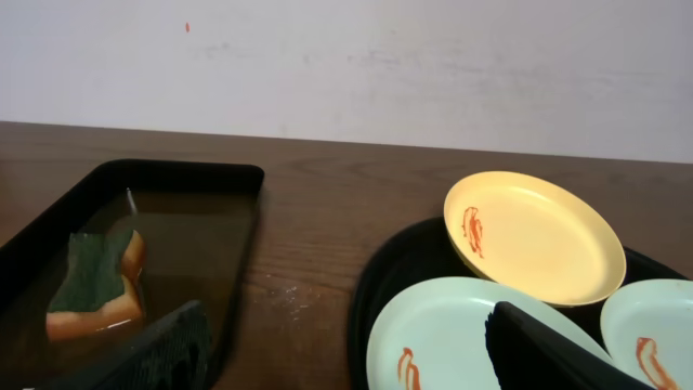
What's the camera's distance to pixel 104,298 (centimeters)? roughly 26.1 centimeters
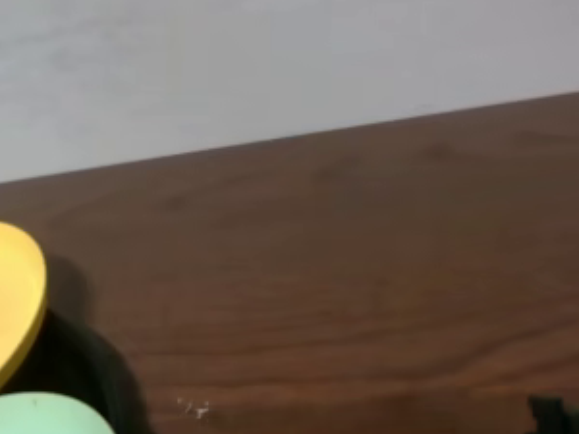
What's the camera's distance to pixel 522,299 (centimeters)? roughly 37.1 centimeters
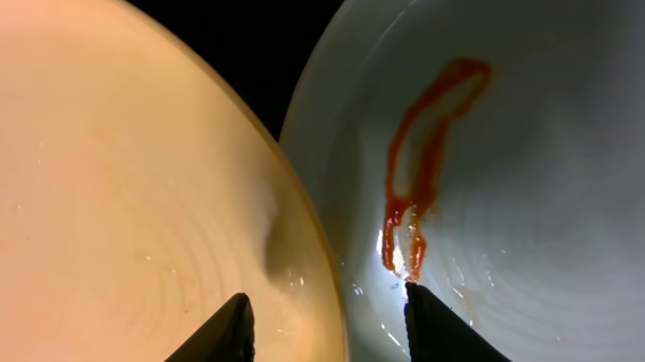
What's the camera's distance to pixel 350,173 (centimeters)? roughly 11.5 centimeters
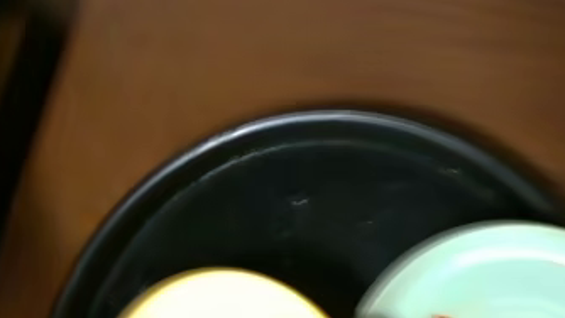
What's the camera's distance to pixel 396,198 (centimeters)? roughly 32.5 centimeters
